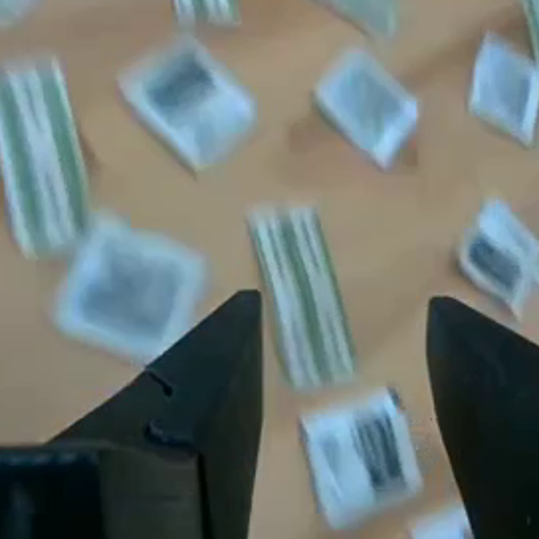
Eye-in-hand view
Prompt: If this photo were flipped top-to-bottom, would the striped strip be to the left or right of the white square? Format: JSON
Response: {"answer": "right"}

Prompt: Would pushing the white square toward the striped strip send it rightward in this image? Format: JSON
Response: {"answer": "yes"}

